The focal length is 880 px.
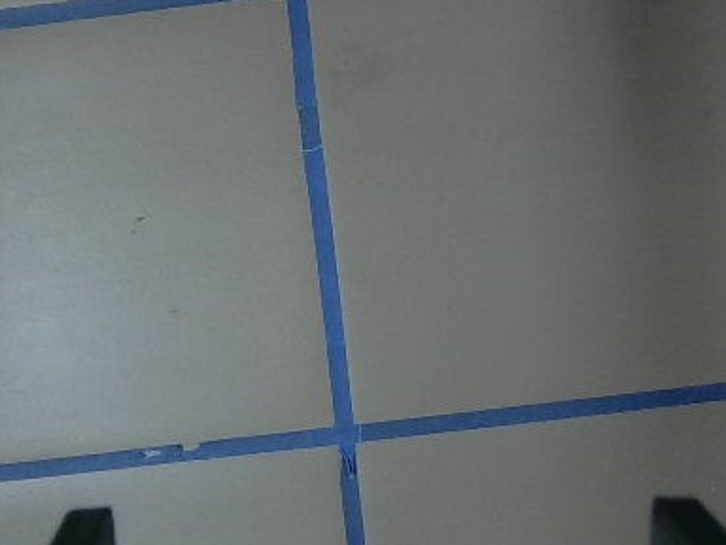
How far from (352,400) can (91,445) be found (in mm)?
144

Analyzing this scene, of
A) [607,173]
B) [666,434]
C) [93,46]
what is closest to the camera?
[93,46]

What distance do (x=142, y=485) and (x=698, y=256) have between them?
32.1 centimetres

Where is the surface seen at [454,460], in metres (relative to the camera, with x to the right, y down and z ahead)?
(0.049, 0.101, 0.490)

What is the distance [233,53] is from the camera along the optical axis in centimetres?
43.5

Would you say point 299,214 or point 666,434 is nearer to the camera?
point 299,214

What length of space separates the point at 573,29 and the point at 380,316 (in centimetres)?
17.7

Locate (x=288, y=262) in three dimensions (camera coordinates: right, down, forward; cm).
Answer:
(-3.9, -0.5, 46.0)

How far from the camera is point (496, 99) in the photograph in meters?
0.447

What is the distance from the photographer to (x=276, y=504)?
49.1 centimetres

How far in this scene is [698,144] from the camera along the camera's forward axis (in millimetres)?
457

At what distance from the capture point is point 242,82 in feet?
1.438

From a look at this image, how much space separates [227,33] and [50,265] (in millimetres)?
153

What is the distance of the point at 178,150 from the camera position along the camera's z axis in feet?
1.458

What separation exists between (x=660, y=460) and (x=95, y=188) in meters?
0.336

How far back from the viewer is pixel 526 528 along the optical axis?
1.643 ft

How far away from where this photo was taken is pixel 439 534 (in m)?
0.499

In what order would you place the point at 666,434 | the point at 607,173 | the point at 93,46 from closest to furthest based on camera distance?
the point at 93,46 → the point at 607,173 → the point at 666,434

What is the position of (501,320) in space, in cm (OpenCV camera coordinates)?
(7.3, 2.5, 47.3)

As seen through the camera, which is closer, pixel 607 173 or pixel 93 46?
pixel 93 46

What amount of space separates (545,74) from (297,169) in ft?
0.441

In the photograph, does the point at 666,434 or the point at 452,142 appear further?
the point at 666,434

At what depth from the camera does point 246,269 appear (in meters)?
0.460
